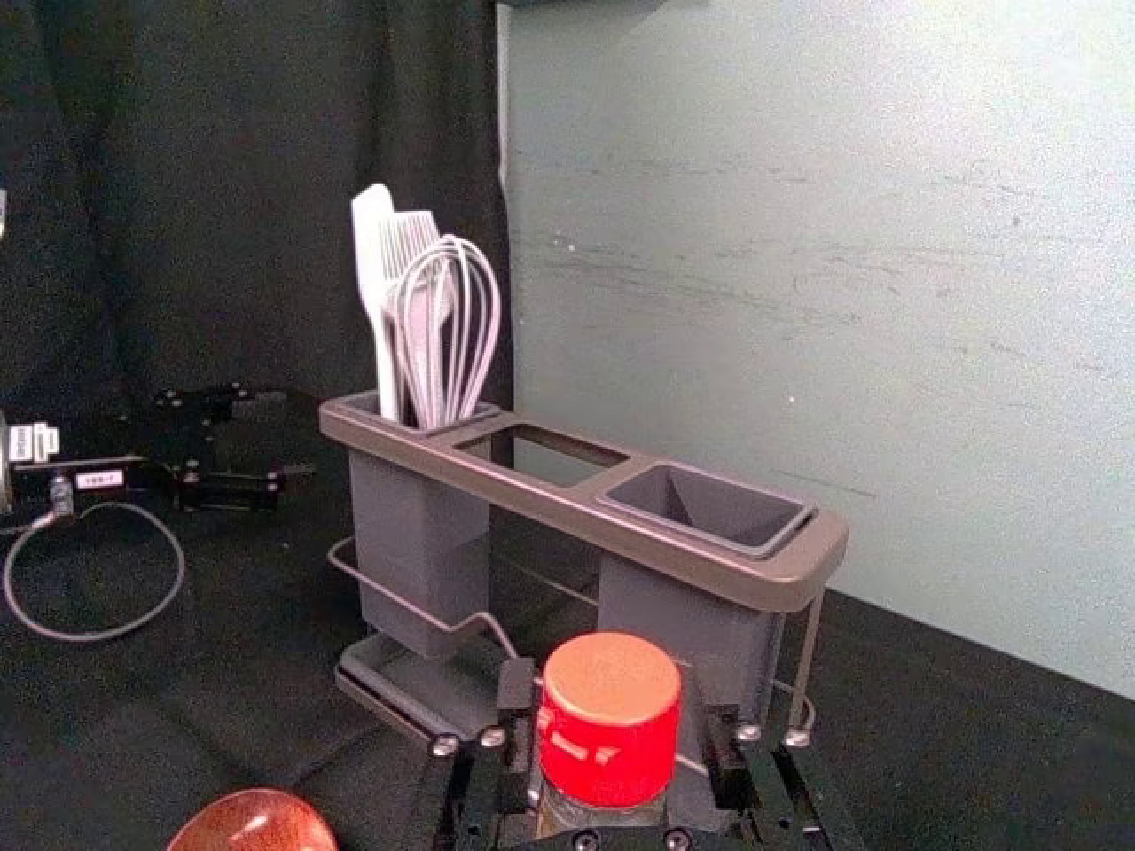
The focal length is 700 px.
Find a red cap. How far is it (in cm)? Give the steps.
Location: (612, 710)
Endpoints: (598, 809), (620, 632)
Size in pixels = sqrt((620 - 598)^2 + (809 - 632)^2) = 178 px
Actual size: about 3.8 cm
Distance from the camera = focal length * actual size / size in pixels = 700 * 3.8 / 178 = 14.9 cm
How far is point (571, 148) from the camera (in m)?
0.881
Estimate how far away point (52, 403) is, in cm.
71.8
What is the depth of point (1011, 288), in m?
0.636
